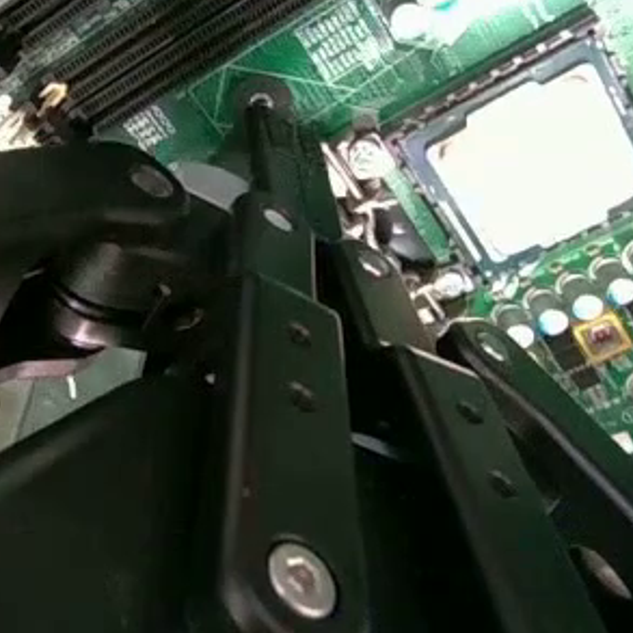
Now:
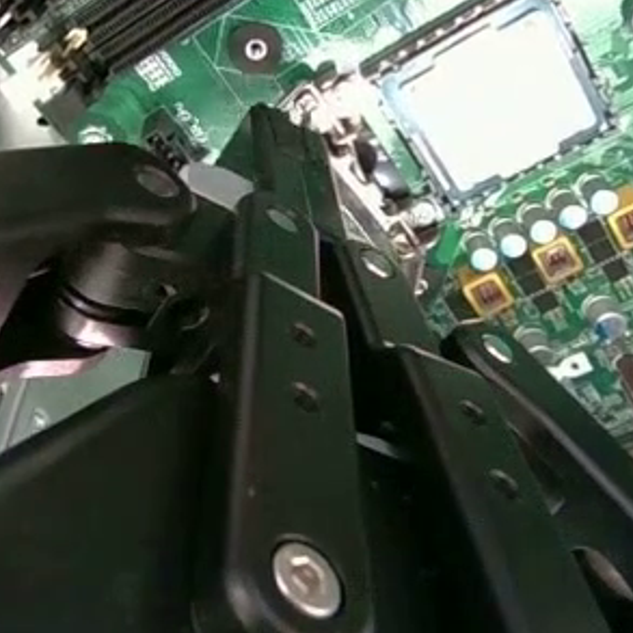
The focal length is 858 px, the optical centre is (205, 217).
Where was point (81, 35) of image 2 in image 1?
[59, 90]
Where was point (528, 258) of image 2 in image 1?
[568, 334]
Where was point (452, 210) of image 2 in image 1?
[483, 282]
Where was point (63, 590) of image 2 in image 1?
on the gripper
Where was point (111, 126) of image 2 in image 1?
hidden
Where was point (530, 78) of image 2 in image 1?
[576, 139]
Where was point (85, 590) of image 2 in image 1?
on the gripper
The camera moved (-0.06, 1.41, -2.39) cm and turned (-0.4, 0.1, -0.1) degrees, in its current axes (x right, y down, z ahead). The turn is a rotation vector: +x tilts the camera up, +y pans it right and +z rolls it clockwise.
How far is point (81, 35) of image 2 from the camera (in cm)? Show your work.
Match in image 1: (59, 90)
Lens distortion: small
Corrected for the turn = (59, 90) rotated by (0.4, -0.1, 0.1) degrees = (58, 84)
Shift in y = 84 - 35 = 49 px
Pixels from centre = 84 - 217 = -133 px
Depth = (focal length · move down - pixels from centre · move ahead) / shift = (858 · 1.41 - (-133) · (-2.39)) / 49 = (1209.78 - 317.87) / 49 = 891.91 / 49 = 18.2 cm
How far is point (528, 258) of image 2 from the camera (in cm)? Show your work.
Match in image 1: (568, 334)
Lens distortion: small
Corrected for the turn = (568, 334) rotated by (0.4, -0.1, 0.1) degrees = (566, 328)
Shift in y = 328 - 258 = 70 px
Pixels from centre = 328 - 217 = 111 px
Depth = (focal length · move down - pixels from centre · move ahead) / shift = (858 · 1.41 - 111 · (-2.39)) / 70 = (1209.78 - (-265.29)) / 70 = 1475.07 / 70 = 21.1 cm
